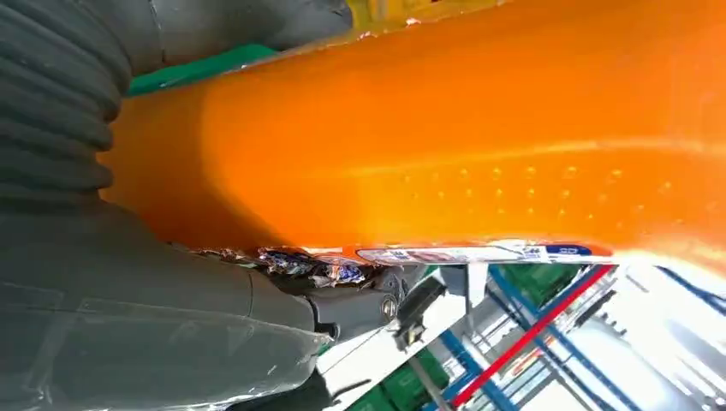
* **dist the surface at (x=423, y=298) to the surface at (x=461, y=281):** 5 inches
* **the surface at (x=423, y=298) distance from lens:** 33 inches
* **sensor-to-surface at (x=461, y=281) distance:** 35 inches
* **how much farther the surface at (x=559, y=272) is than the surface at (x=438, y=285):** 74 inches
